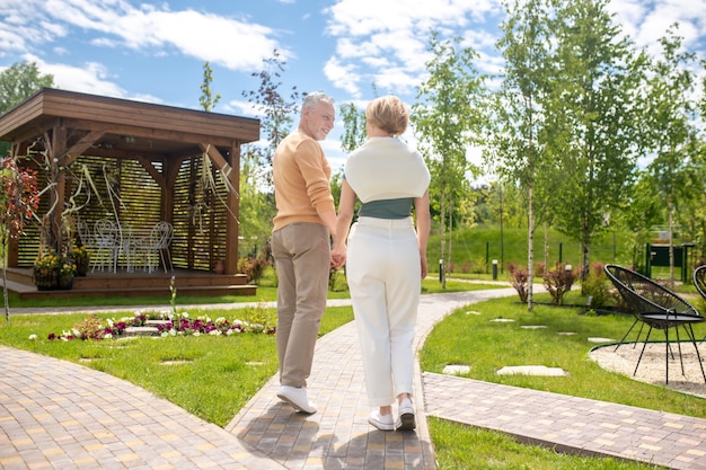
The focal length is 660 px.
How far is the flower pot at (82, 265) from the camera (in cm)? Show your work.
Endpoints: (82, 256), (82, 276)
Physical span ≈ 36.0 cm
Span in pixels = 276 - 256 = 20 px
Depth = focal length · physical span / span in pixels = 660 · 36.0 / 20 = 1188.0 cm
